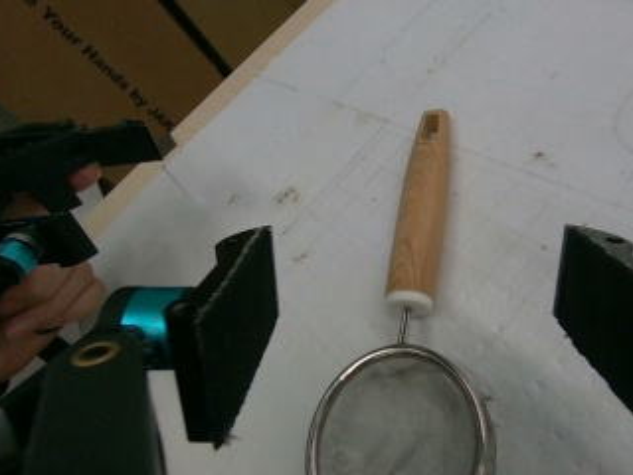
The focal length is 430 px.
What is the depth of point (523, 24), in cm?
27.3
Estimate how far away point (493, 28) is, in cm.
28.4
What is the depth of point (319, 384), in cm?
19.6
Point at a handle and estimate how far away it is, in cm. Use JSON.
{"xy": [422, 212], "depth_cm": 20.1}
